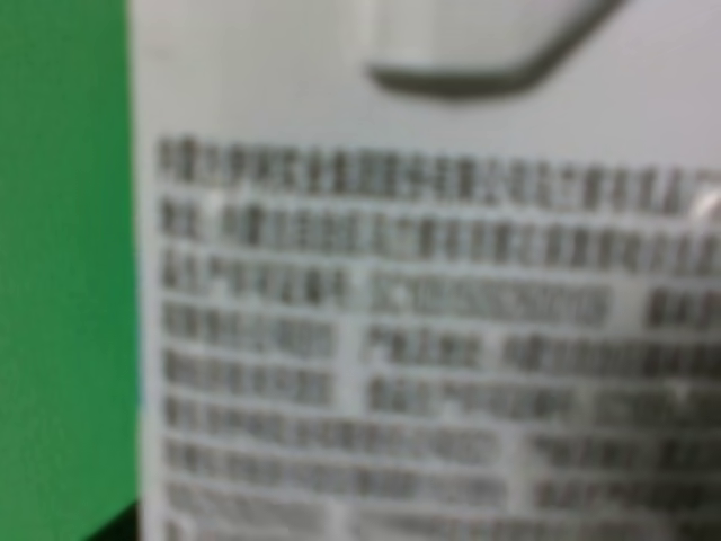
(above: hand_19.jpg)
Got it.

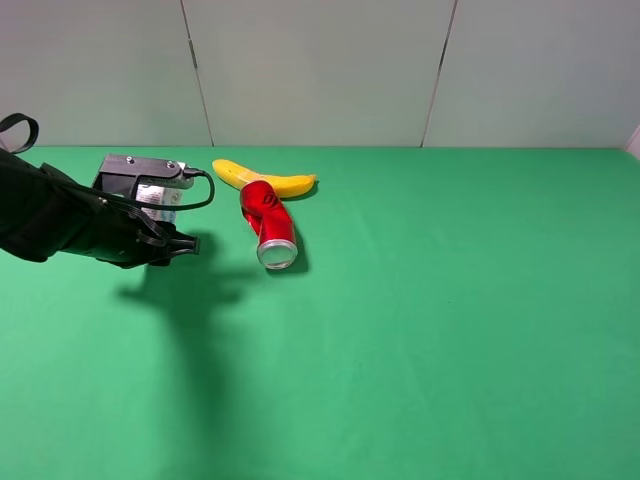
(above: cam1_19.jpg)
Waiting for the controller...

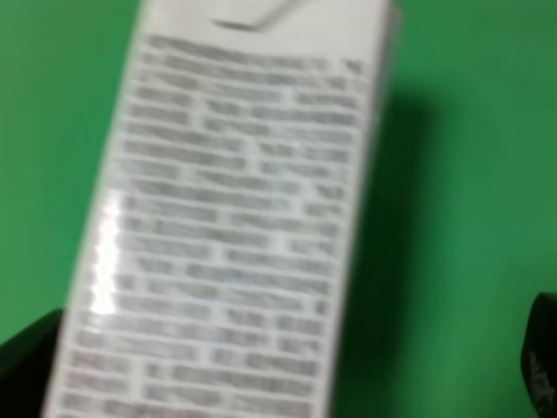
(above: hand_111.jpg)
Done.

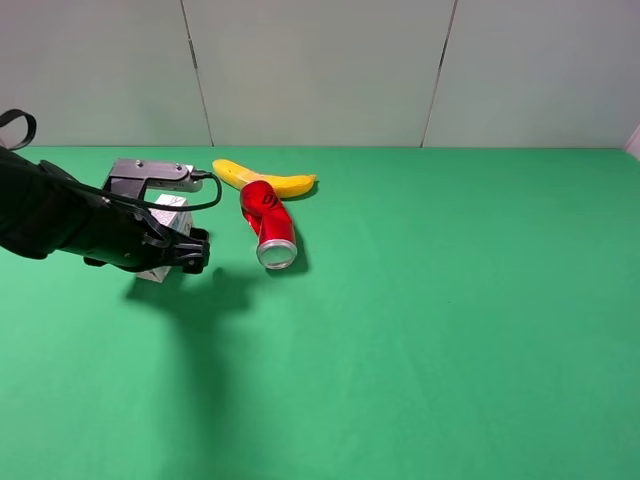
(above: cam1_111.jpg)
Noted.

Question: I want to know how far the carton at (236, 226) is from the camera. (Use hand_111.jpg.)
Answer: approx. 8.0cm

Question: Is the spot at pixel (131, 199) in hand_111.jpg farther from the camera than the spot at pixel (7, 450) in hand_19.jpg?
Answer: no

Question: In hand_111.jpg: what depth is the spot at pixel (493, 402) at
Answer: approx. 13.4cm

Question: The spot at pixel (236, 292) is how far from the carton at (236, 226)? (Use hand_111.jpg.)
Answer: approx. 1.0cm

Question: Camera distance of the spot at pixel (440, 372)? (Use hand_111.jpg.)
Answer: approx. 13.5cm

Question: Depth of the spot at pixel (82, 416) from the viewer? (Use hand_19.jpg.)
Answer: approx. 14.8cm

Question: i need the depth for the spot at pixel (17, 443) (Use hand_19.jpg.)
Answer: approx. 14.7cm

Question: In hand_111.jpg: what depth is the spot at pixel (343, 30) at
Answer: approx. 8.7cm

